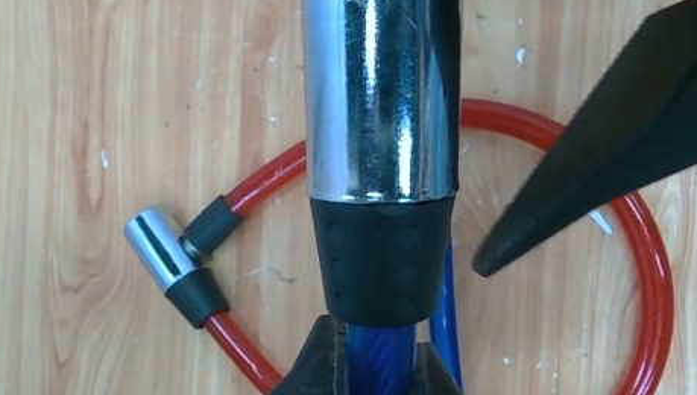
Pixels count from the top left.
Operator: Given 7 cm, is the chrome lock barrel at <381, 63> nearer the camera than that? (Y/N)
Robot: N
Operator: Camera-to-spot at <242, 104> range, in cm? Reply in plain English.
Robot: Seen from the camera, the spot at <242, 104> lies at a depth of 33.4 cm.
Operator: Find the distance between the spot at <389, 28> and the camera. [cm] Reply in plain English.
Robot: In camera coordinates, the spot at <389, 28> has a depth of 9.2 cm.
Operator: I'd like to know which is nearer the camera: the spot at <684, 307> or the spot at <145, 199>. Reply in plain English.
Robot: The spot at <684, 307> and the spot at <145, 199> differ in depth, and the closer of them is the spot at <684, 307>.
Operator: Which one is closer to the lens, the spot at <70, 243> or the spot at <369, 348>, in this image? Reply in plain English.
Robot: Comparing the spot at <70, 243> with the spot at <369, 348>, the nearer to the camera is the spot at <369, 348>.
